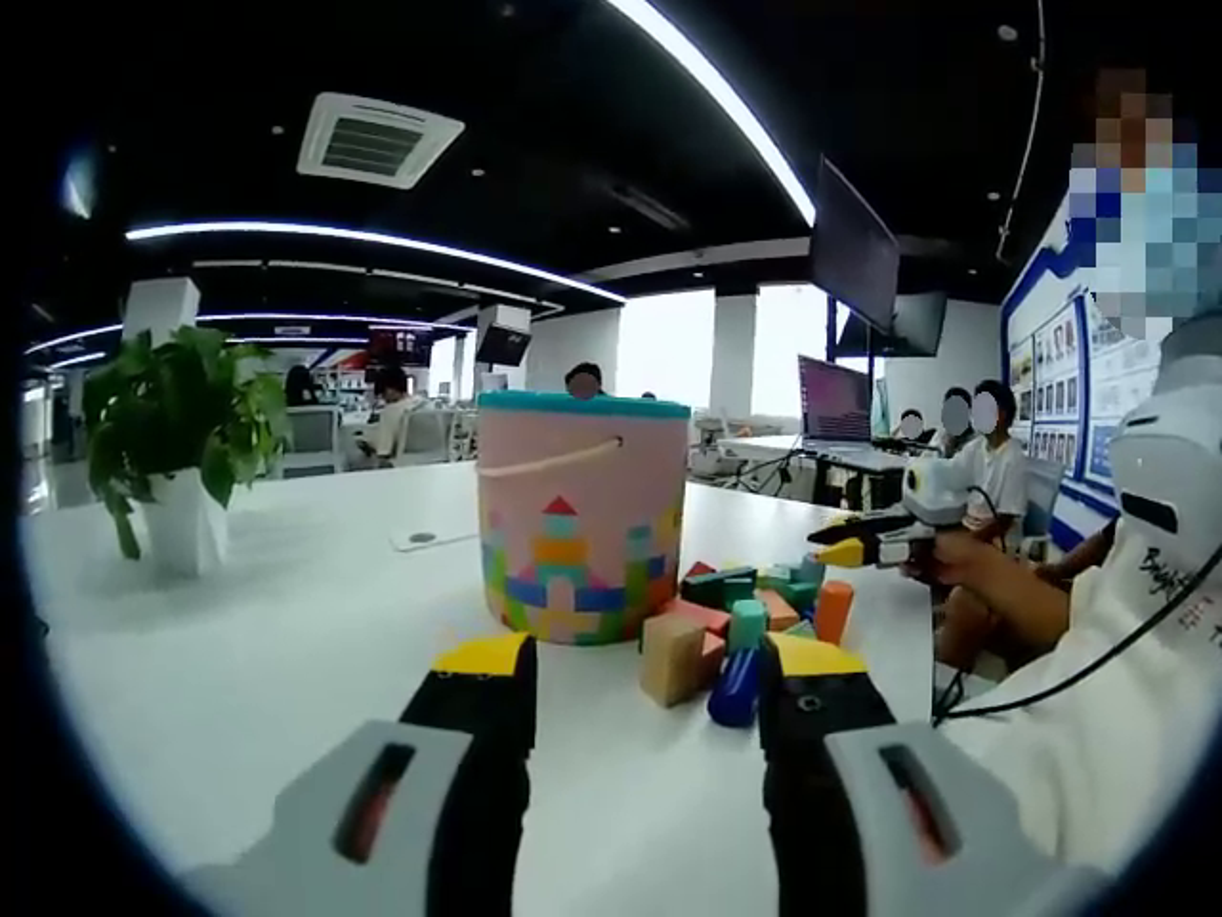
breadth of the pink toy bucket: 170 millimeters.
